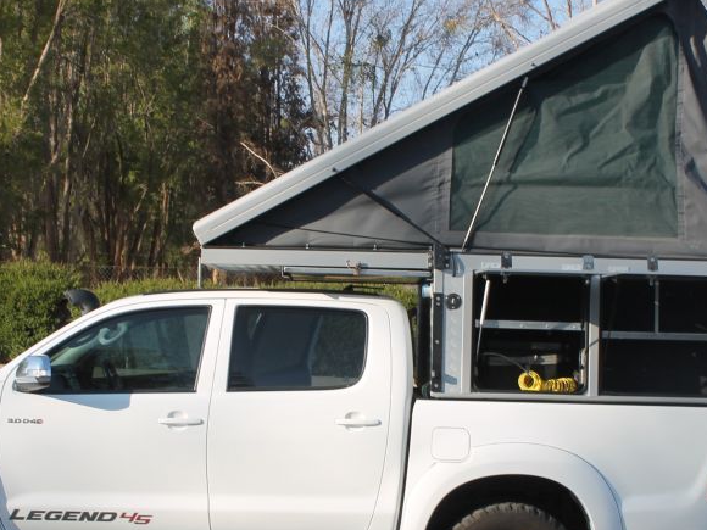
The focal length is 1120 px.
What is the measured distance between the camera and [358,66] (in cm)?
3298

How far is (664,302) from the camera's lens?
21.5 ft

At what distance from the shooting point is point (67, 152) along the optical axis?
121 feet

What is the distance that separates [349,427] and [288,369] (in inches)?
19.2

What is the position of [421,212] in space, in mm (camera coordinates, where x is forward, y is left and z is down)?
(6565, -394, -305)

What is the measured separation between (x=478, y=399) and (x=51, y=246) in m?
35.4

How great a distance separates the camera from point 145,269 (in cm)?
2333

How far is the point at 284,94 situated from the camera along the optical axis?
3693 cm

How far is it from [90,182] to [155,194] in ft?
9.47

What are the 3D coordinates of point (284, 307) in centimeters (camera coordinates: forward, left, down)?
(638, 39, 24)

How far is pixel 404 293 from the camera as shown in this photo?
45.7ft

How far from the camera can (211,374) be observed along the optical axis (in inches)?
243

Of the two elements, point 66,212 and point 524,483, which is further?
point 66,212

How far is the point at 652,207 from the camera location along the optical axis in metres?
6.55

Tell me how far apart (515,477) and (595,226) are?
154cm

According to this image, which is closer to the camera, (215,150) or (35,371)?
(35,371)

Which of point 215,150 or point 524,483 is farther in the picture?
point 215,150

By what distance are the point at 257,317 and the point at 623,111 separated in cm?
243

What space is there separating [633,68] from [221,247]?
8.58 feet

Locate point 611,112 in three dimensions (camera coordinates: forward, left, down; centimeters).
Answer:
(661, -150, -88)

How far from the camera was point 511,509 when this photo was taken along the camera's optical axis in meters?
6.06
